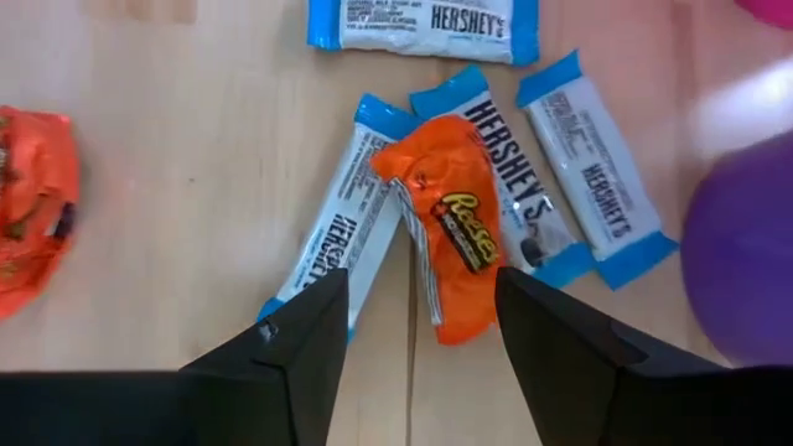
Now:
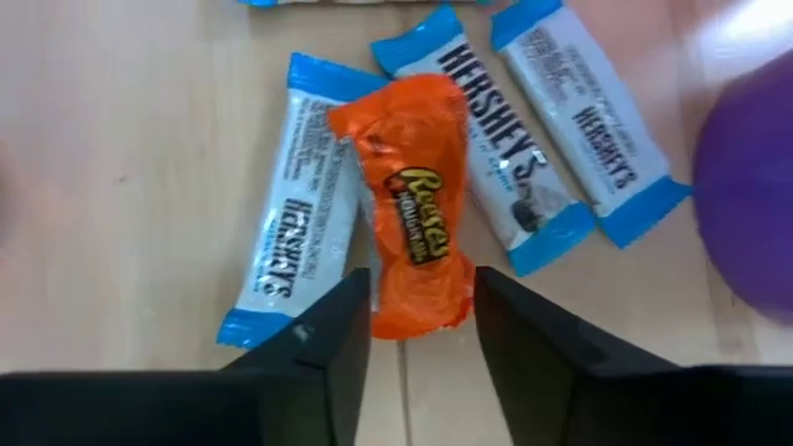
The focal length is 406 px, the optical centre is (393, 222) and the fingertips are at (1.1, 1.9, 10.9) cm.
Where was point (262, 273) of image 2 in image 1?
[303, 273]
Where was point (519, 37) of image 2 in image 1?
[541, 98]
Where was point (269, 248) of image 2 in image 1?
[313, 253]
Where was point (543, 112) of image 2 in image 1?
[556, 163]
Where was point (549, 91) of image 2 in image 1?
[563, 146]
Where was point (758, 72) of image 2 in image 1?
[749, 150]
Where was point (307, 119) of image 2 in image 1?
[366, 151]
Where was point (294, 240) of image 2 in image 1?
[335, 250]
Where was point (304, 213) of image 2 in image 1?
[348, 229]
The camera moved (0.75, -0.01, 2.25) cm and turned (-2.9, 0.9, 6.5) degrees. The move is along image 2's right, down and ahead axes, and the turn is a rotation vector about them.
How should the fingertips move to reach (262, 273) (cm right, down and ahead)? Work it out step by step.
Match in image 1: (303, 273)
Lens distortion: small
Without the rotation = (303, 273) rotated by (2.9, -0.9, -6.5) degrees = (302, 263)
Disparity in x = 302 - 262 = 40 px
Pixels from centre = 302 - 393 = -91 px
Depth = (focal length * move right - pixels from centre * move ahead) / disparity = (406 * 0.75 - (-91) * 2.25) / 40 = (304.5 - (-204.75)) / 40 = 509.25 / 40 = 12.7 cm
Right of the camera = (x - centre x) * depth / focal length = (262 - 393) * 12.7 / 406 = -4.1 cm
Down from the camera = (y - centre y) * depth / focal length = (273 - 222) * 12.7 / 406 = 1.6 cm
From the fingertips = (right, down, depth) - fingertips = (-4.1, 1.6, 12.7) - (1.1, 1.9, 10.9) = (-5.2, -0.3, 1.8) cm
Would the fingertips close on that exact spot? no
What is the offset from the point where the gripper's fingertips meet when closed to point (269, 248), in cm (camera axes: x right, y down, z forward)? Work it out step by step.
Match in image 1: (313, 253)
Lens distortion: small
Without the rotation = (313, 253) rotated by (2.9, -0.9, -6.5) degrees = (309, 242)
Disparity in x = 309 - 269 = 40 px
Pixels from centre = 309 - 393 = -84 px
Depth = (focal length * move right - pixels from centre * move ahead) / disparity = (406 * 0.75 - (-84) * 2.25) / 40 = (304.5 - (-189)) / 40 = 493.5 / 40 = 12.3 cm
Right of the camera = (x - centre x) * depth / focal length = (269 - 393) * 12.3 / 406 = -3.8 cm
Down from the camera = (y - centre y) * depth / focal length = (248 - 222) * 12.3 / 406 = 0.8 cm
From the fingertips = (right, down, depth) - fingertips = (-3.8, 0.8, 12.3) - (1.1, 1.9, 10.9) = (-4.9, -1.1, 1.4) cm
Would the fingertips close on that exact spot? no
